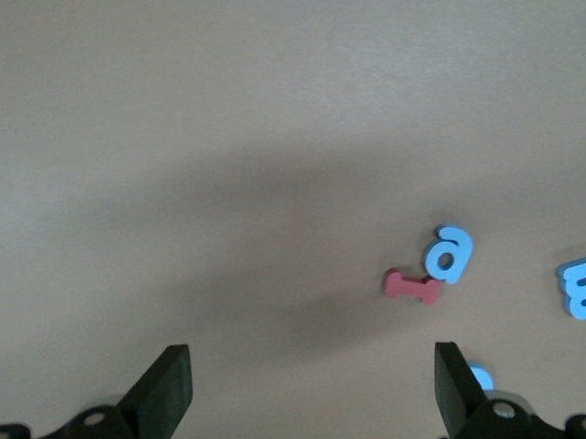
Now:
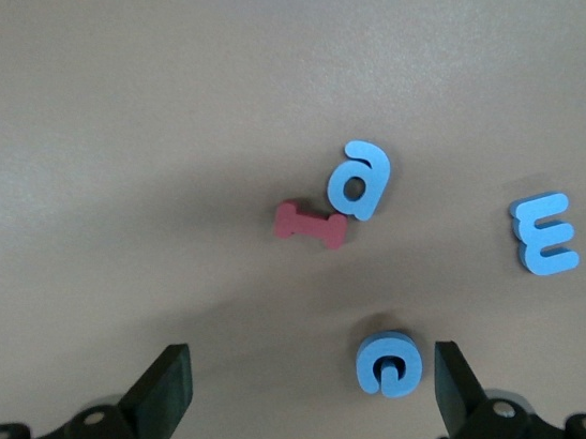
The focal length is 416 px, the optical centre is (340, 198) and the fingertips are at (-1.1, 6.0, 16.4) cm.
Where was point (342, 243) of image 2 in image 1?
[434, 300]
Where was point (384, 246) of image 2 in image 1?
[464, 300]
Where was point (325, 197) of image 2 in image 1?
[422, 266]
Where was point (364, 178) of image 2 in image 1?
[453, 253]
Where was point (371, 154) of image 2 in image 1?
[458, 236]
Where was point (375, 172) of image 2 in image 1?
[461, 249]
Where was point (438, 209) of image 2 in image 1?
[505, 272]
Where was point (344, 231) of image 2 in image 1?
[437, 291]
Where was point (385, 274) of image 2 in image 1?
[464, 320]
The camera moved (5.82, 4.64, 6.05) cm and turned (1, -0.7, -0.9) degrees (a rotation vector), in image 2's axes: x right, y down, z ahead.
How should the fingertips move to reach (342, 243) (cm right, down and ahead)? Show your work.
Match in image 1: (434, 300)
Lens distortion: small
With the camera's turn undone = (434, 300) rotated by (-1, 0.7, 0.9) degrees = (438, 310)
Parallax in x = 438 − 342 = 96 px
Pixels from centre = 438 − 340 = 98 px
Depth = (focal length × move right − pixels from centre × move ahead) / parallax = (416 × 5.82 − 98 × 6.05) / 96 = (2421.12 − 592.9) / 96 = 1828.22 / 96 = 19.0 cm
Right of the camera = (x − centre x) × depth / focal length = (342 − 340) × 19.0 / 416 = 0.1 cm
Down from the camera = (y − centre y) × depth / focal length = (243 − 198) × 19.0 / 416 = 2.1 cm
From the fingertips = (right, down, depth) − fingertips = (0.1, 2.1, 19.0) − (-1.1, 6.0, 16.4) = (1.2, -3.9, 2.6) cm
Would closing now pinch that exact spot? no
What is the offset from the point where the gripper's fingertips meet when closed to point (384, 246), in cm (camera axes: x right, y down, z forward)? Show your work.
Match in image 1: (464, 300)
Lens distortion: small
With the camera's turn undone = (464, 300) rotated by (-1, 0.7, 0.9) degrees = (468, 310)
Parallax in x = 468 − 384 = 84 px
Pixels from centre = 468 − 340 = 128 px
Depth = (focal length × move right − pixels from centre × move ahead) / parallax = (416 × 5.82 − 128 × 6.05) / 84 = (2421.12 − 774.4) / 84 = 1646.72 / 84 = 19.6 cm
Right of the camera = (x − centre x) × depth / focal length = (384 − 340) × 19.6 / 416 = 2.1 cm
Down from the camera = (y − centre y) × depth / focal length = (246 − 198) × 19.6 / 416 = 2.3 cm
From the fingertips = (right, down, depth) − fingertips = (2.1, 2.3, 19.6) − (-1.1, 6.0, 16.4) = (3.2, -3.7, 3.2) cm
Would closing now pinch that exact spot? no
